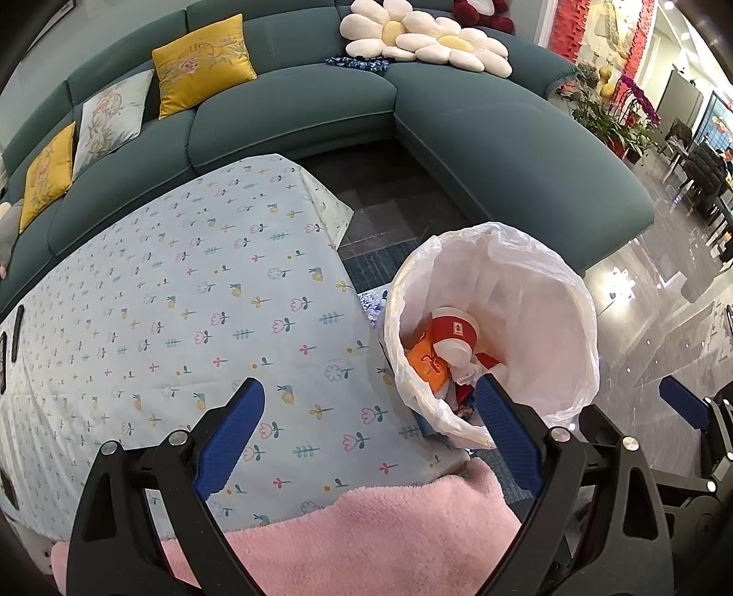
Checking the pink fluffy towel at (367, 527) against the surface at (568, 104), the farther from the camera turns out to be the surface at (568, 104).
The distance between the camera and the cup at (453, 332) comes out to 0.394m.
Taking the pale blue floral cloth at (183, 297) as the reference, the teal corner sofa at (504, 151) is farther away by 0.229m.
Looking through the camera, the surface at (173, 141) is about 0.641m away.
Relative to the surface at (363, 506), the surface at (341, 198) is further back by 0.824m.
